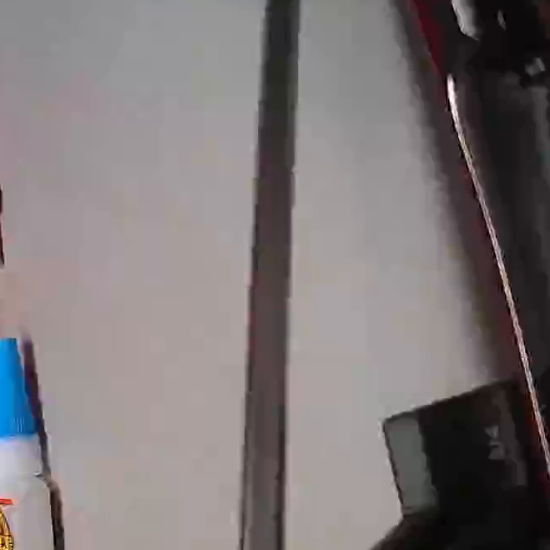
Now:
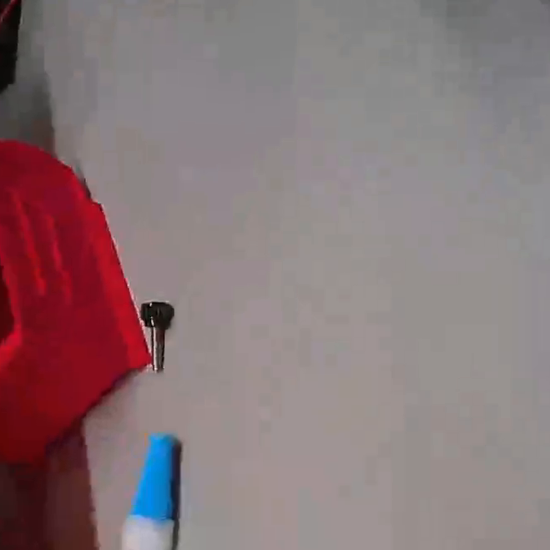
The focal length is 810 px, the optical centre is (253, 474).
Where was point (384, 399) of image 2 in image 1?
[186, 234]
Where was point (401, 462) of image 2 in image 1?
[213, 313]
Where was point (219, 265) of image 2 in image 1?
[41, 117]
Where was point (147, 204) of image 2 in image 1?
out of view
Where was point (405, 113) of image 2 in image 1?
out of view
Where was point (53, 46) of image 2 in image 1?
out of view
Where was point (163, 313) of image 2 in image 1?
out of view
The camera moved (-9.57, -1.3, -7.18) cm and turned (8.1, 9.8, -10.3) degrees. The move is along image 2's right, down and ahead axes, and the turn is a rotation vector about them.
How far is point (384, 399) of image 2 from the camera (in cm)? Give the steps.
Same point in image 1: (186, 234)
Lens distortion: small
Without the rotation = (186, 234) rotated by (-8.1, -9.8, 10.3) degrees = (82, 329)
Disparity in x = 82 - 384 = -302 px
Pixels from centre = 82 - 253 = -171 px
Depth = (focal length * move right - pixels from centre * move ahead) / disparity = (810 * (-9.57) - (-171) * (-7.18)) / (-302) = (-7751.7 - 1227.78) / (-302) = -8979.48 / (-302) = 29.7 cm
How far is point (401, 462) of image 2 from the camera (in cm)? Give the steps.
Same point in image 1: (213, 313)
Lens distortion: small
Without the rotation = (213, 313) rotated by (-8.1, -9.8, 10.3) degrees = (94, 410)
Disparity in x = 94 - 401 = -307 px
Pixels from centre = 94 - 253 = -159 px
Depth = (focal length * move right - pixels from centre * move ahead) / disparity = (810 * (-9.57) - (-159) * (-7.18)) / (-307) = (-7751.7 - 1141.62) / (-307) = -8893.32 / (-307) = 29.0 cm
